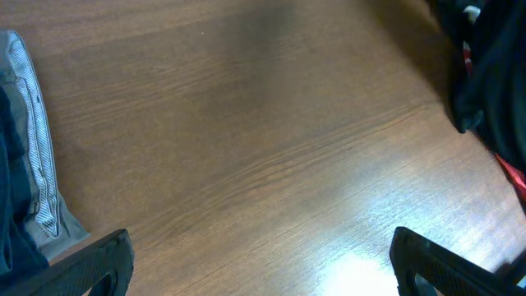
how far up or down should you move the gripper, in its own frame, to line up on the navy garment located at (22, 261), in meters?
down: 0.123 m
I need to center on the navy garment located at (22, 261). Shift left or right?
left
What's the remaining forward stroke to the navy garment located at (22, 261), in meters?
0.096 m
